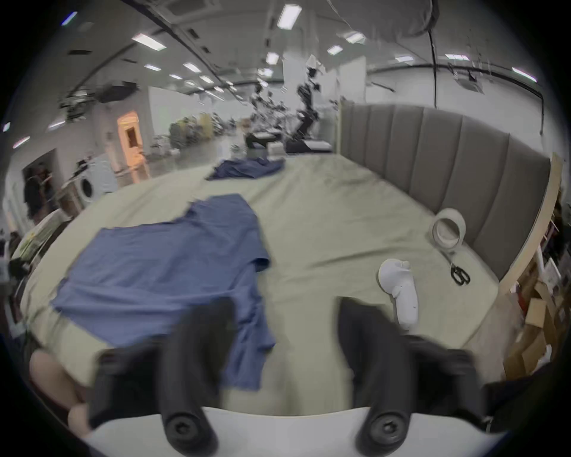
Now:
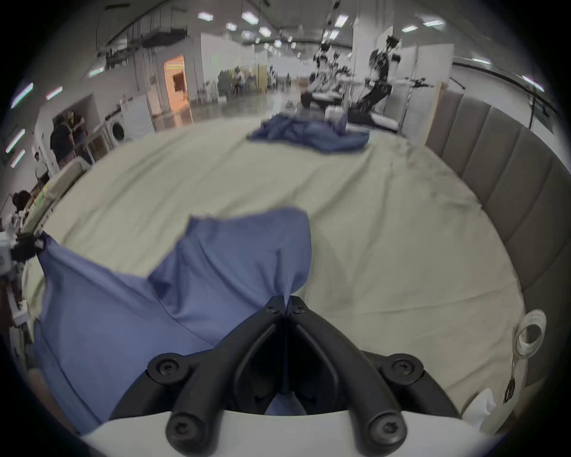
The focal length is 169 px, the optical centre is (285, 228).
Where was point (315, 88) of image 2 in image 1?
[257, 128]
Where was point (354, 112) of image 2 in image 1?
[290, 144]
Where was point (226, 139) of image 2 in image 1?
[192, 182]
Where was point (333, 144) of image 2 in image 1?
[259, 171]
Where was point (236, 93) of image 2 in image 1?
[187, 144]
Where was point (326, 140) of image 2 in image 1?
[255, 170]
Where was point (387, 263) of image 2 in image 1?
[284, 214]
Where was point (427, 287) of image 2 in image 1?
[311, 219]
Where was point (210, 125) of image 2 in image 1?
[176, 174]
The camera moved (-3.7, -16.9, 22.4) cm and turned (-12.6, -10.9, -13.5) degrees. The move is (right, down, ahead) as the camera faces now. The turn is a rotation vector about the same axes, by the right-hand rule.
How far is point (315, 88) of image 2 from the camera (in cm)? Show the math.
Match in image 1: (257, 128)
Lens distortion: too large to triangulate
Depth by eye ≈ 276.4 cm
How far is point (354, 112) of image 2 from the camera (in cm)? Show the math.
Match in image 1: (290, 144)
Lens distortion: too large to triangulate
Depth by eye ≈ 172.6 cm
